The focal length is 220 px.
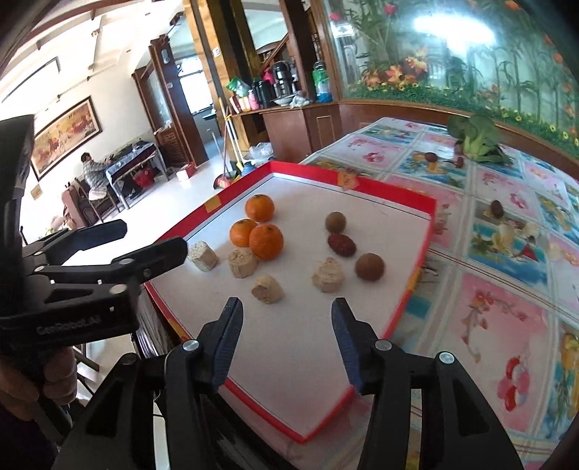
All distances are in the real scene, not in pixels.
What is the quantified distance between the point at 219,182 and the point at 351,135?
81.98 inches

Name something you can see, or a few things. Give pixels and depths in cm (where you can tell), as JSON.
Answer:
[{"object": "leafy green vegetable", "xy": [474, 137]}, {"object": "person", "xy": [92, 170]}, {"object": "flowered cloth", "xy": [489, 307]}, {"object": "dark red date", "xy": [342, 245], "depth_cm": 20.5}]

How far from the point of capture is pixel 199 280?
223 mm

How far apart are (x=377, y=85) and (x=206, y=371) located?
1.54 metres

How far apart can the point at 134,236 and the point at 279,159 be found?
1757 mm

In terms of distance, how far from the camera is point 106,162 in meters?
2.71

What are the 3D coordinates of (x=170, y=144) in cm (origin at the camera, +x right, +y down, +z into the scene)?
(-213.6, -183.2, 339.7)

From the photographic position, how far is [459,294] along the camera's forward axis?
153 mm

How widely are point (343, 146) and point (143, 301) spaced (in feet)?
1.49

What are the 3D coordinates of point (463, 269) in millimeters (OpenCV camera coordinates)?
(174, 25, 169)

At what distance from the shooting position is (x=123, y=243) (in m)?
2.02

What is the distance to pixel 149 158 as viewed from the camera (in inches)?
114.64

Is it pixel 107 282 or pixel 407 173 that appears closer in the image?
pixel 107 282

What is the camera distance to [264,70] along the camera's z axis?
5.178ft

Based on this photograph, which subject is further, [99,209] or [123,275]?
[99,209]

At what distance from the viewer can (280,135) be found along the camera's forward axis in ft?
5.21

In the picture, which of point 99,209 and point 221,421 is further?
point 99,209

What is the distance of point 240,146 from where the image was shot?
2066mm
